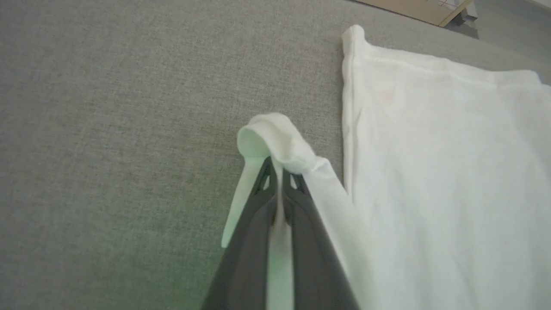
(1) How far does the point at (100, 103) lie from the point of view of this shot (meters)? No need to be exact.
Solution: Around 0.13 m
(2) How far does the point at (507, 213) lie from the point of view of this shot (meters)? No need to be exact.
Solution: Around 0.14 m
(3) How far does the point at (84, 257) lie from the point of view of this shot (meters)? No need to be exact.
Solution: Around 0.11 m
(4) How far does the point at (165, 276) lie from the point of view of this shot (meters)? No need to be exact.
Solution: Around 0.11 m
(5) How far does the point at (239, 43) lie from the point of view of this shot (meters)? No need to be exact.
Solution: Around 0.15 m
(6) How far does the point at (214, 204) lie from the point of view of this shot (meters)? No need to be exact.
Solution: Around 0.12 m
